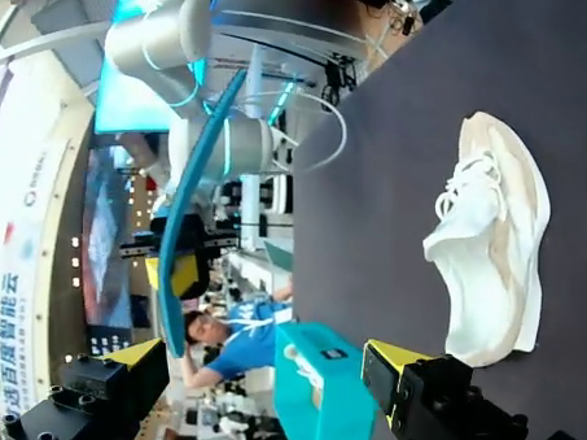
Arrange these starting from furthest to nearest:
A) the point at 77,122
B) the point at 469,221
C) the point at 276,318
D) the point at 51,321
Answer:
the point at 77,122, the point at 51,321, the point at 276,318, the point at 469,221

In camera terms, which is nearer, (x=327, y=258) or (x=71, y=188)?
(x=327, y=258)

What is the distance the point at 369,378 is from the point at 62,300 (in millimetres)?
6473

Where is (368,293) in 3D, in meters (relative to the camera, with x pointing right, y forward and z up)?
(0.169, 0.579, -0.161)

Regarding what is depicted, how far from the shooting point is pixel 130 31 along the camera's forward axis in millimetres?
316

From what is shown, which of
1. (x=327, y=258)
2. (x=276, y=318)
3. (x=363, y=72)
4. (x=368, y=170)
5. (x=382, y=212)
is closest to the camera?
(x=382, y=212)

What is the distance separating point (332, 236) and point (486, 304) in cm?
56.0

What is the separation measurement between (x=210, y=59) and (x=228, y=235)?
12.462 ft

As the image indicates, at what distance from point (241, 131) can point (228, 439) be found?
19.946 ft

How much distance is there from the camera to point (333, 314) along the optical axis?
72.7cm

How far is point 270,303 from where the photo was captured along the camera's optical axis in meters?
1.607

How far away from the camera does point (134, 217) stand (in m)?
5.572

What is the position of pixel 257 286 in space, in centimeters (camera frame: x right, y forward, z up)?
(-45.3, 337.1, -83.3)

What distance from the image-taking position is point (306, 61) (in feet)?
8.838

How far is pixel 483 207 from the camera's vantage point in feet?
0.676

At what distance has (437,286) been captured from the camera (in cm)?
38.6

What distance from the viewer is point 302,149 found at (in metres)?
1.033

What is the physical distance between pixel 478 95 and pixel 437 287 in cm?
30.0

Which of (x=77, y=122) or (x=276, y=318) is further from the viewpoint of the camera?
(x=77, y=122)

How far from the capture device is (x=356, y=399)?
1.497ft

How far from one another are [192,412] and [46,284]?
5.418 metres

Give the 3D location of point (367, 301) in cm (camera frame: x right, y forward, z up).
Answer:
(16.7, 57.7, -17.8)

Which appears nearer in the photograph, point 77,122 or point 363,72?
point 363,72
